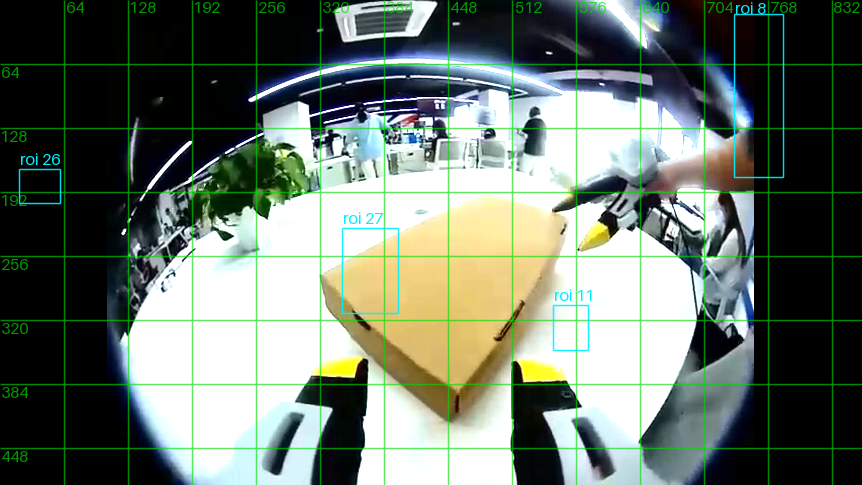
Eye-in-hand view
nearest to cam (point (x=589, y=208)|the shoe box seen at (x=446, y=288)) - The shoe box seen at (x=446, y=288).
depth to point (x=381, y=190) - 29.7 in.
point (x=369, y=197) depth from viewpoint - 27.0 in.
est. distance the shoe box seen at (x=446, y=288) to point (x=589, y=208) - 28.8 in.
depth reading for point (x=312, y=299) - 10.9 in.
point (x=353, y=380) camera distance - 3.1 in.
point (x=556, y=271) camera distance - 12.5 in.
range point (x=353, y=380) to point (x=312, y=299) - 9.9 in.
